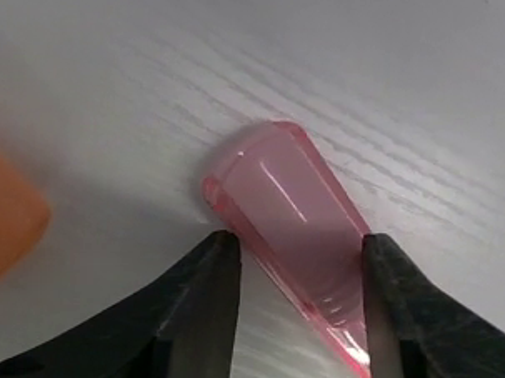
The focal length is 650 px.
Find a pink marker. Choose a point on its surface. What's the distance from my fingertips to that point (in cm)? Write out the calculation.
Where the fingertips would meet: pixel (299, 245), depth ≈ 14.9 cm
Pink marker: pixel (270, 185), depth ≈ 14.9 cm
Ahead = object depth - fingertip depth = 14.9 - 14.9 = 0.0 cm
Right of the fingertips ≈ -0.6 cm
Down from the fingertips ≈ -1.4 cm
Straight-line distance = √(ahead² + right² + down²) = √(0.0² + (-0.6)² + (-1.4)²) = 1.5 cm
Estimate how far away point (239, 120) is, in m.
0.147
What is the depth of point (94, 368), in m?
0.073
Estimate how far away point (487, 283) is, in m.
0.173
